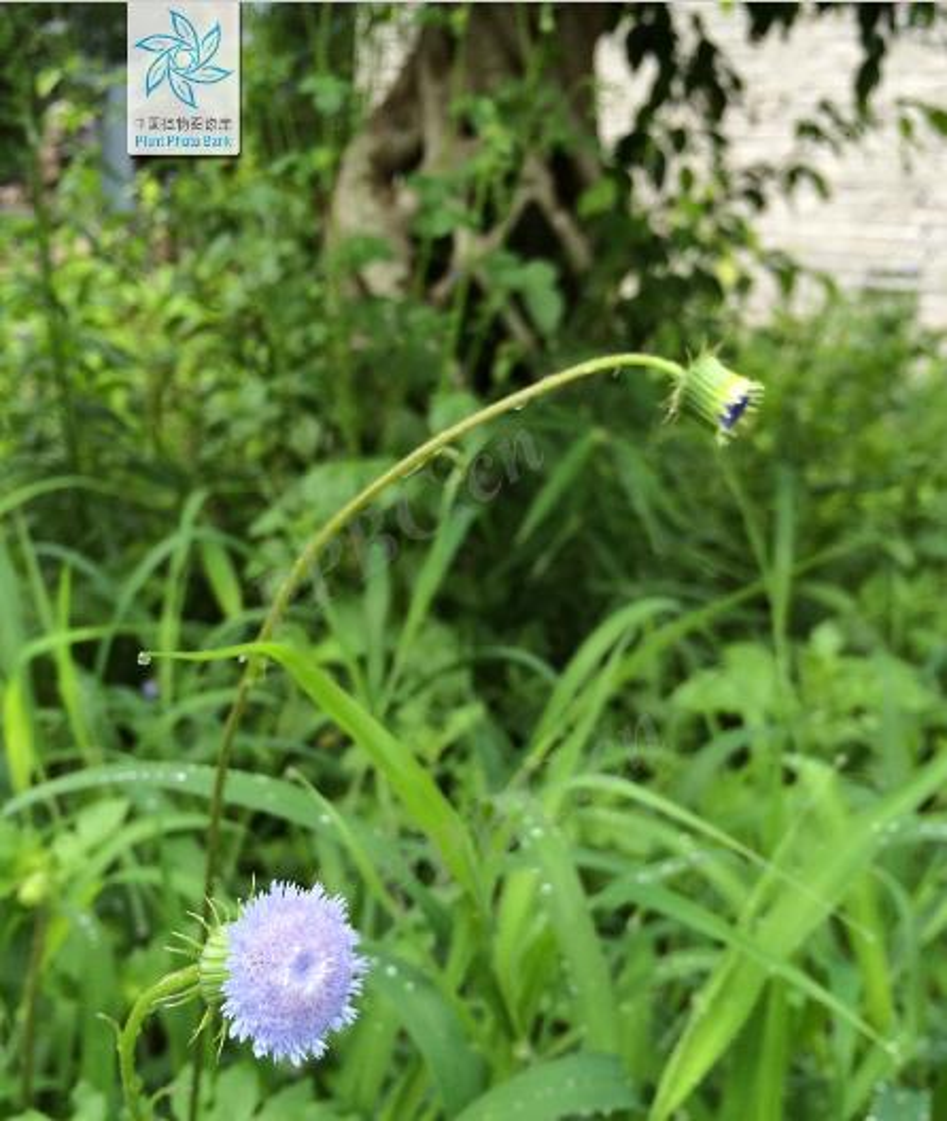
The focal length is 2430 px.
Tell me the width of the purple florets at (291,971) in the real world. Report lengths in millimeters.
22 millimetres
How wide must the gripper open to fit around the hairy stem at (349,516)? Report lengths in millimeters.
2 millimetres
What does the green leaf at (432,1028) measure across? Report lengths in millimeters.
10 millimetres
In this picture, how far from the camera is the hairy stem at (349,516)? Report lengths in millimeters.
371 millimetres
